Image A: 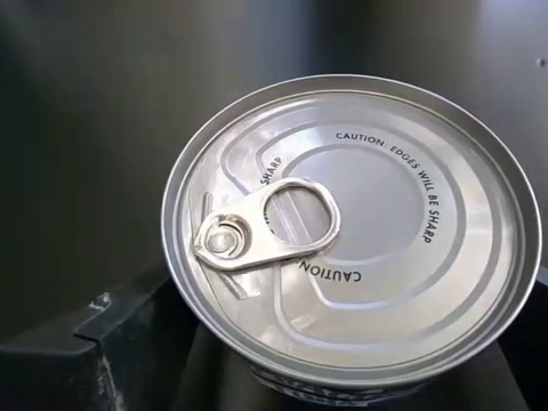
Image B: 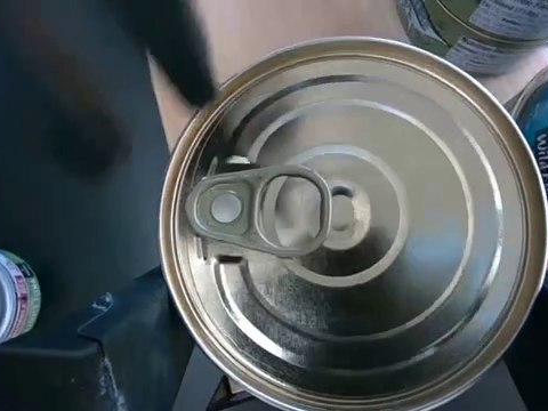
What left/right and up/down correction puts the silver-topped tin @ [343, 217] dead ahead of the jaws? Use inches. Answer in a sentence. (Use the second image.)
Translate 0.1 inches to the left and 0.9 inches up.
